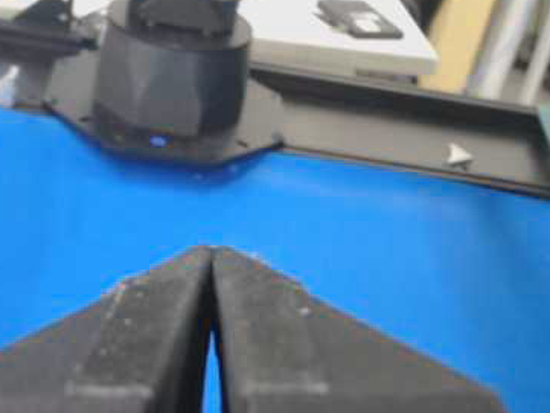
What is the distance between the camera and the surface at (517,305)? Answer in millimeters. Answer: 725
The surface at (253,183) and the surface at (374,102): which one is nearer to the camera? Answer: surface at (253,183)
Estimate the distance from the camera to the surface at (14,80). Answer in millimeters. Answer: 844
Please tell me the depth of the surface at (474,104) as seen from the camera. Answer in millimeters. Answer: 993
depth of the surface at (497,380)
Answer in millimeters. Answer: 645
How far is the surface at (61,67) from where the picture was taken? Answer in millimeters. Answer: 864
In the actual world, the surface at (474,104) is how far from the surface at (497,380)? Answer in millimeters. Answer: 411
